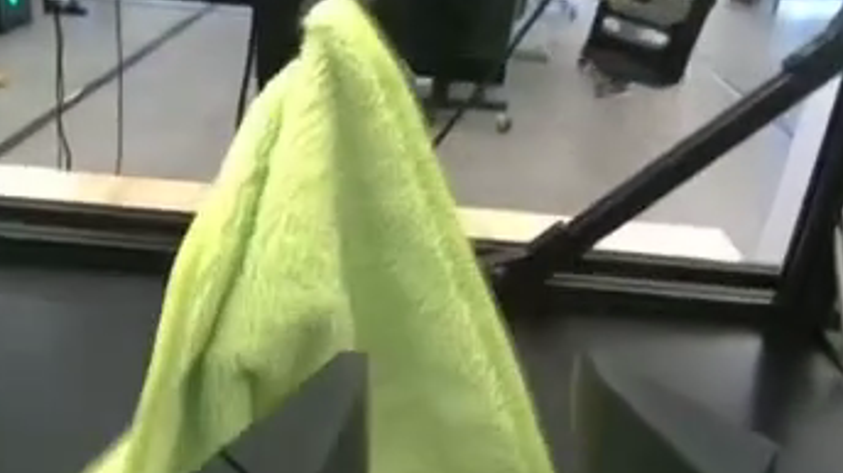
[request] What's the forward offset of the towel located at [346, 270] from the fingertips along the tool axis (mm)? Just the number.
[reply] 34
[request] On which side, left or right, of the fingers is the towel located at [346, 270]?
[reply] left
